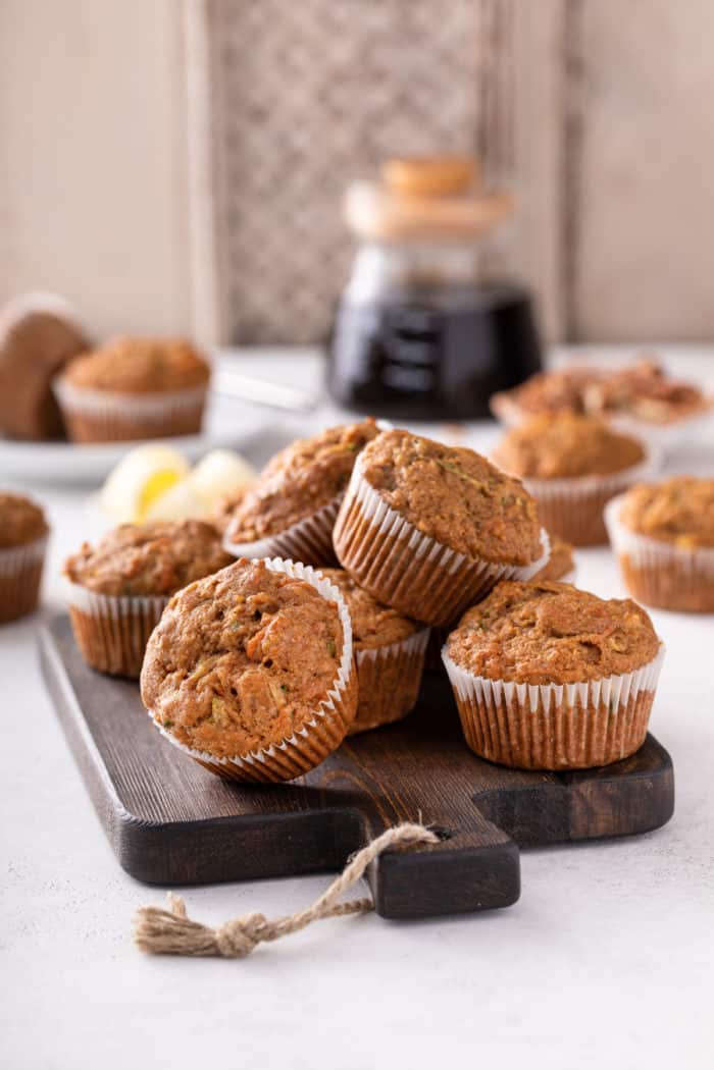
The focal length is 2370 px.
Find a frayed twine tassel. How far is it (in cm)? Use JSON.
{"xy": [256, 924], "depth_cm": 74.3}
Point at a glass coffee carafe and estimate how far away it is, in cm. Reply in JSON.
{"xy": [428, 299], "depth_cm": 128.6}
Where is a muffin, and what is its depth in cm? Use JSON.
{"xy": [253, 670], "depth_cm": 78.1}
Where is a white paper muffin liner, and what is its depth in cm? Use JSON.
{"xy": [321, 720], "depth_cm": 78.9}
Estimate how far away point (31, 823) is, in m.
0.821
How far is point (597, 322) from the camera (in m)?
1.576
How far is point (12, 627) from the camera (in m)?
1.016
